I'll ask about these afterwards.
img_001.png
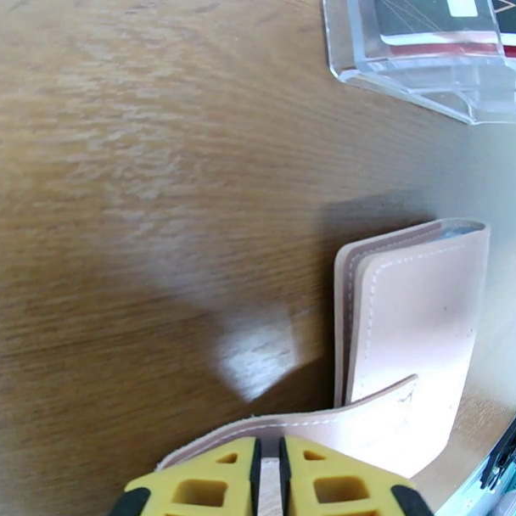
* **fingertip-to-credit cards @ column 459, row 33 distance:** 120 mm
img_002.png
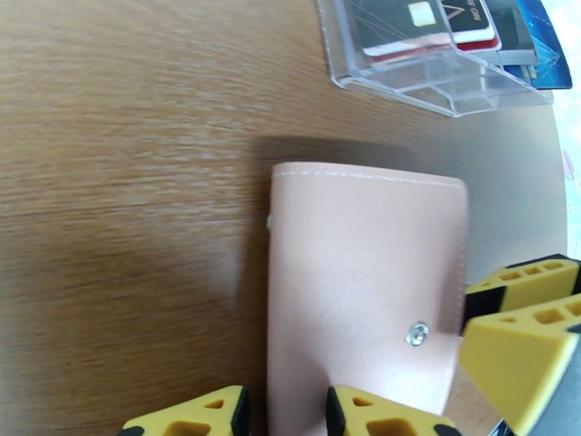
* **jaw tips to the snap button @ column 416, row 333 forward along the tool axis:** 12 mm
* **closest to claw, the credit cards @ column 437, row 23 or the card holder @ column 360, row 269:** the card holder
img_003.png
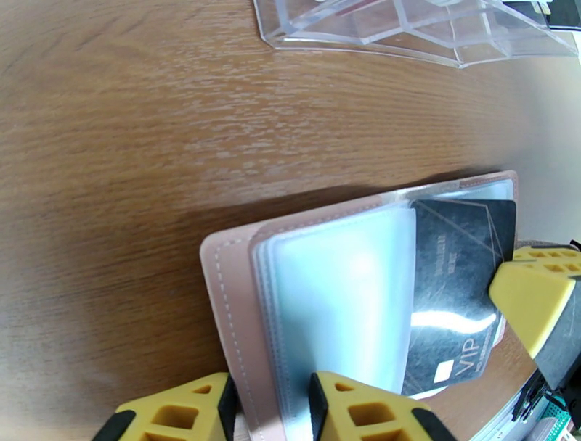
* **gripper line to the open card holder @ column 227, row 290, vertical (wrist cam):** 36 mm up
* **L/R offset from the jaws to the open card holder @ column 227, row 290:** 15 mm left
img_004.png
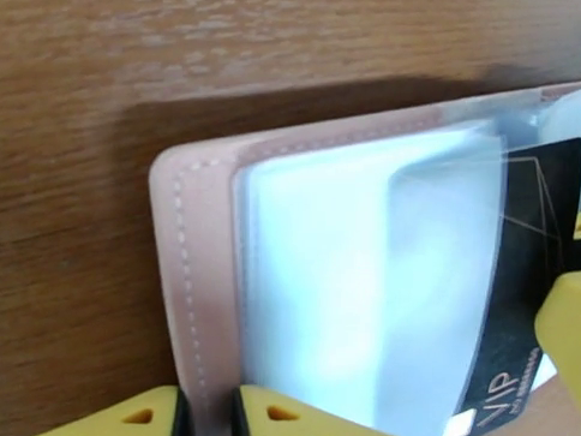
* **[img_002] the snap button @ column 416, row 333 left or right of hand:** right
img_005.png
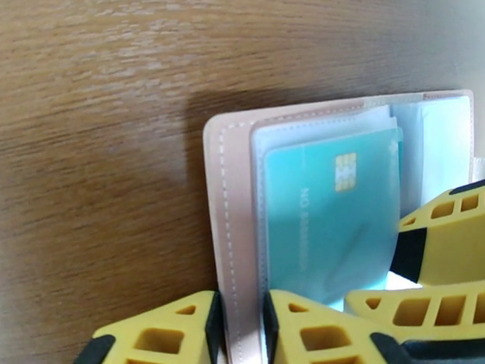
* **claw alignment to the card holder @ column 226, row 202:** 7 mm left and 32 mm up
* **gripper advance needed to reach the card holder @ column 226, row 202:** 7 mm
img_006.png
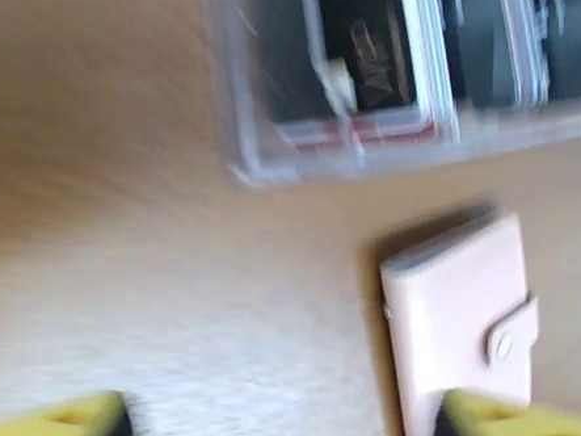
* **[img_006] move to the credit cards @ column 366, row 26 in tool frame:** 20 mm right, 41 mm up and 95 mm forward
